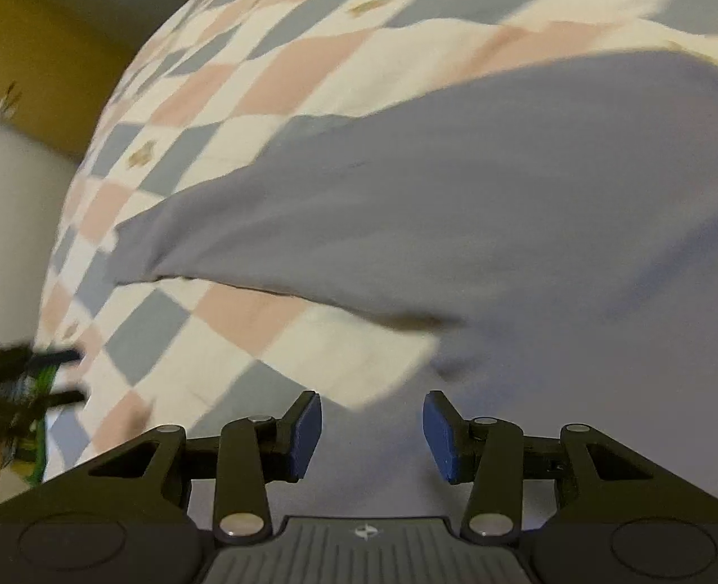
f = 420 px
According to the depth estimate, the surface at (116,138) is 71.6 cm from the camera.
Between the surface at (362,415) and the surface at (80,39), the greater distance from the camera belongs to the surface at (80,39).
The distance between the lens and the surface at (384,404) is 24.4 cm.
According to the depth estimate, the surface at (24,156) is 148.2 cm from the camera.
